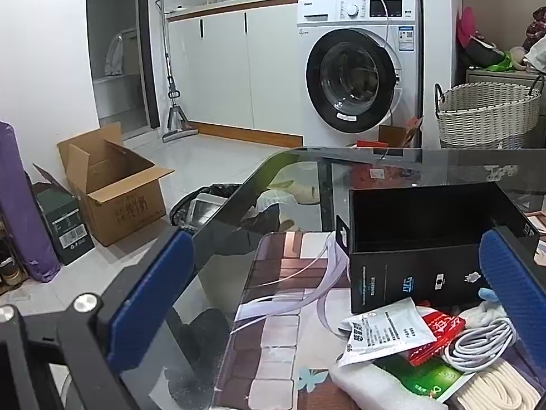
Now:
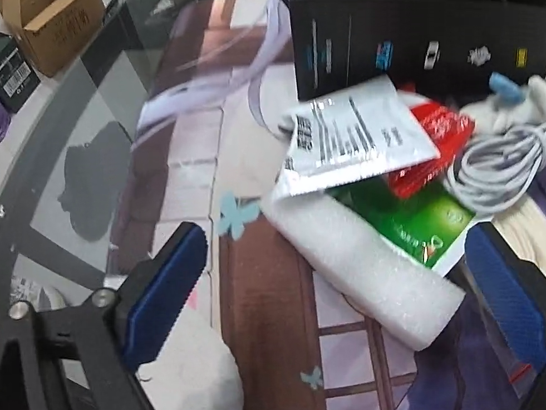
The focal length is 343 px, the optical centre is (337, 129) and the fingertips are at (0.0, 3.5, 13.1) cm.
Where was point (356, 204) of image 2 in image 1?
[388, 369]
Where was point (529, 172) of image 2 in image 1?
[502, 345]
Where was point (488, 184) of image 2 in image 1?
[472, 354]
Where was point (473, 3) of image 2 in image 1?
[468, 247]
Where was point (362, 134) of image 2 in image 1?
[392, 332]
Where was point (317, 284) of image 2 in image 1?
out of view
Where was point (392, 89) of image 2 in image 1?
[413, 305]
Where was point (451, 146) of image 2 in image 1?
[446, 336]
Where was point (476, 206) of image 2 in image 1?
[463, 368]
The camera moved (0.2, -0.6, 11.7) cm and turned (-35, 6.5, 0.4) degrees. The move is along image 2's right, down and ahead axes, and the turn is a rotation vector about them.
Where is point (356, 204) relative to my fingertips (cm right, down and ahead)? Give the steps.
In image 1: (388, 369)
Lens distortion: too large to triangulate
Depth by eye: about 15.1 cm
Right of the camera = (x - centre x) * depth / focal length = (356 - 337) * 15.1 / 343 = 0.8 cm
Down from the camera = (y - centre y) * depth / focal length = (204 - 129) * 15.1 / 343 = 3.3 cm
From the fingertips = (right, down, depth) - fingertips = (0.8, 3.3, 15.1) - (0.0, 3.5, 13.1) = (0.8, -0.2, 2.0) cm
Between the fingers? no
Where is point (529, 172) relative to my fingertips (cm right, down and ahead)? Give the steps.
In image 1: (502, 345)
Lens distortion: too large to triangulate
Depth by eye: about 15.1 cm
Right of the camera: about 9.5 cm
Down from the camera: about 2.2 cm
From the fingertips = (right, down, depth) - fingertips = (9.5, 2.2, 15.1) - (0.0, 3.5, 13.1) = (9.5, -1.3, 2.0) cm
Between the fingers? no
